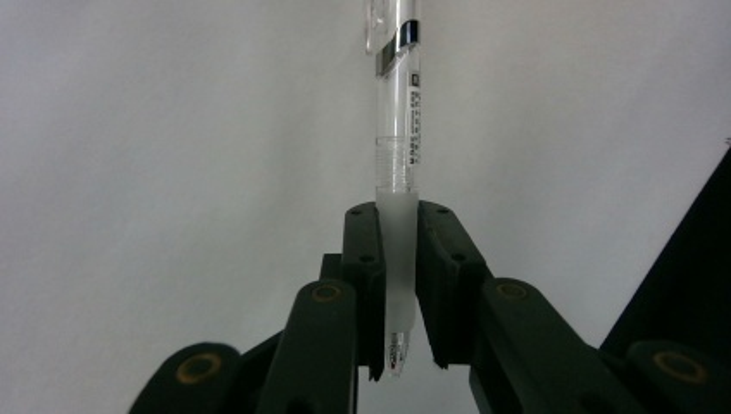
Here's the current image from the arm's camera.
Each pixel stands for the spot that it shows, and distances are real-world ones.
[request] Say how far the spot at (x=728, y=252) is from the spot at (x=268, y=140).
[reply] Around 19.8 centimetres.
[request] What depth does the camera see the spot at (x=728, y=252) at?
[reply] Around 15.9 centimetres.
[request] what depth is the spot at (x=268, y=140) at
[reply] 14.1 centimetres from the camera.
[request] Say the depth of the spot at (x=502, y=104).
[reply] It's roughly 14.8 centimetres from the lens.
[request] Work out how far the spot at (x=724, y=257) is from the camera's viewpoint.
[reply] I'd estimate 15.9 centimetres.
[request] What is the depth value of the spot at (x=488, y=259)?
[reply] That's 15.1 centimetres.
